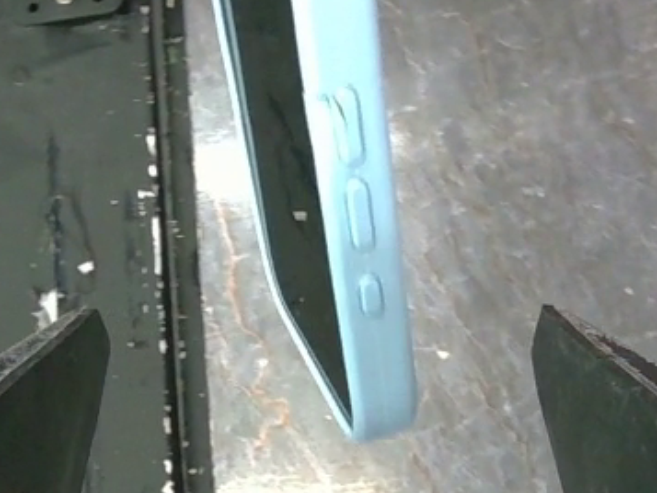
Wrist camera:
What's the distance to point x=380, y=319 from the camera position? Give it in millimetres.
128
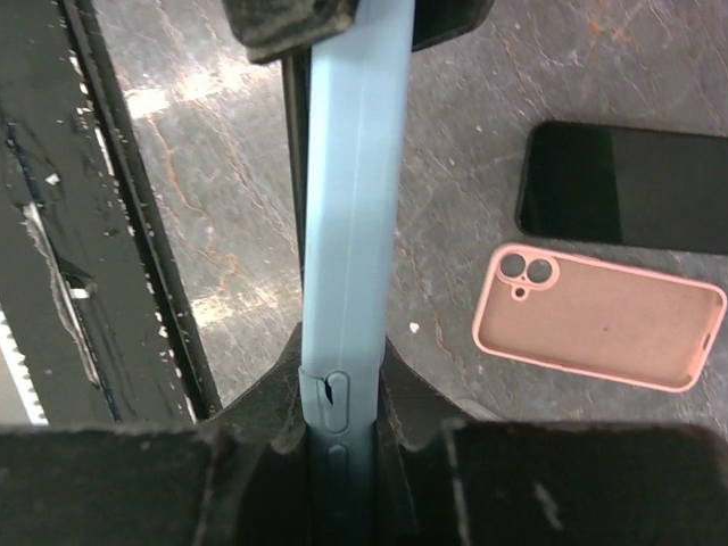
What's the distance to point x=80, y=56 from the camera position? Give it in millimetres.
311
